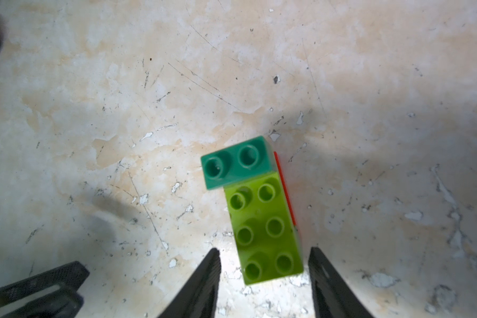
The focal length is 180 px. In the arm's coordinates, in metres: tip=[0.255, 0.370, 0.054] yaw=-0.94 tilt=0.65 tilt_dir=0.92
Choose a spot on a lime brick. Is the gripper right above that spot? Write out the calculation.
Lime brick: at (265, 229)
Spot straight below the gripper: (260, 257)
Offset right in the image ≈ 0.005 m
Offset up in the image ≈ 0.015 m
Image right, in the arm's axes = (cos(yaw), sin(yaw)) = (cos(-0.94), sin(-0.94)) = (0.590, -0.808)
Image up, in the arm's axes = (-sin(yaw), cos(yaw)) = (0.808, 0.590)
Move = offset right × image right + offset up × image up = 0.005 × (0.590, -0.808) + 0.015 × (0.808, 0.590) = (0.015, 0.005) m
Goal = tip + move = (0.255, 0.370) + (0.015, 0.005) = (0.270, 0.375) m
Length of the move = √(0.015² + 0.005²) = 0.016 m
Lined up (within 0.02 m)? 0.016 < 0.02, so yes
